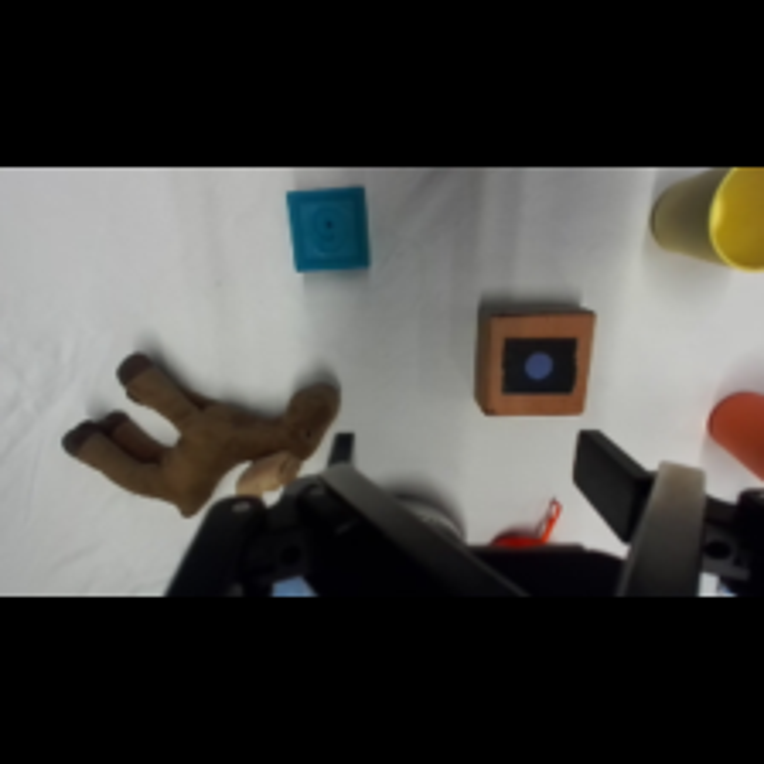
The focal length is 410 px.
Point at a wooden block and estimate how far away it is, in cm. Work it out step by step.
Pixel: (530, 363)
Opposite edges: (479, 363), (588, 363)
Apparent span = 588 − 479 = 109 px
Physical span ≈ 9.0 cm
Distance from the camera = focal length × physical span ÷ apparent span = 410 × 9.0 ÷ 109 = 33.9 cm
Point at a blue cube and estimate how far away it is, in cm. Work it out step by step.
Pixel: (329, 230)
Opposite edges: (326, 193), (331, 268)
Apparent span = √((331 − 326)² + (268 − 193)²) = 75 px
Physical span ≈ 5.2 cm
Distance from the camera = focal length × physical span ÷ apparent span = 410 × 5.2 ÷ 75 = 28.4 cm
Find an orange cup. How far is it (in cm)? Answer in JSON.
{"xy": [735, 424], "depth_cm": 36.8}
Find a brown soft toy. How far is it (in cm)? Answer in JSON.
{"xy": [216, 438], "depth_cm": 34.9}
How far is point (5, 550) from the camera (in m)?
0.438
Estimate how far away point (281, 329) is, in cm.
37.0
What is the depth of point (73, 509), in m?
0.424
